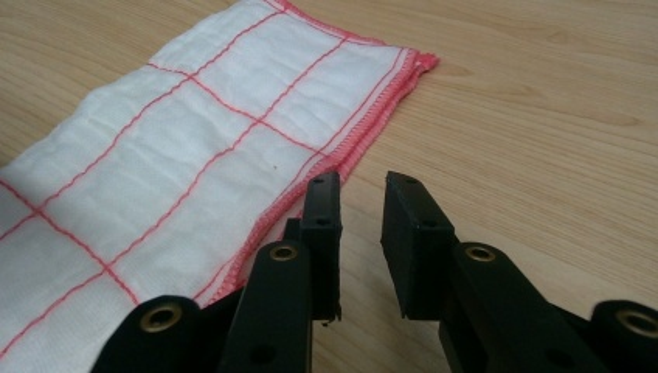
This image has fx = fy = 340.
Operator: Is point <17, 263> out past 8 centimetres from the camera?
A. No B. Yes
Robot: B
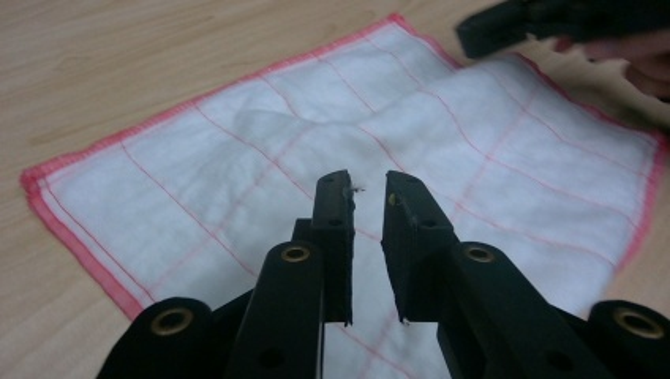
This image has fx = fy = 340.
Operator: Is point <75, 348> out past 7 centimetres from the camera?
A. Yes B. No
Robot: A
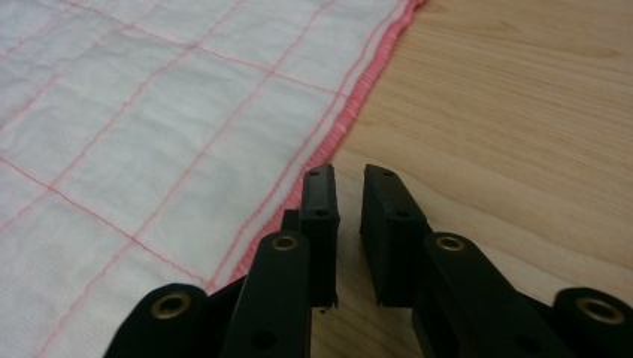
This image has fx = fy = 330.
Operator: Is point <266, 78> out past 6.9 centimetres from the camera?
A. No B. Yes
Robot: B
